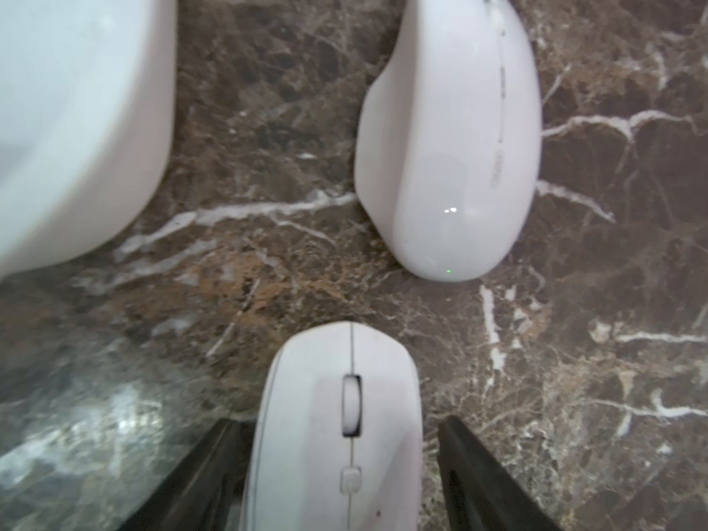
Between the surface at (545, 119) and the surface at (461, 469), the nearer to the camera turns out to be the surface at (461, 469).
Looking through the camera, the white mouse @ (326, 483) is about 3.4 in away.
The distance from the camera to the surface at (433, 83) is 3.8 in.
The distance between the lens and the surface at (141, 273) is 3.7 in.
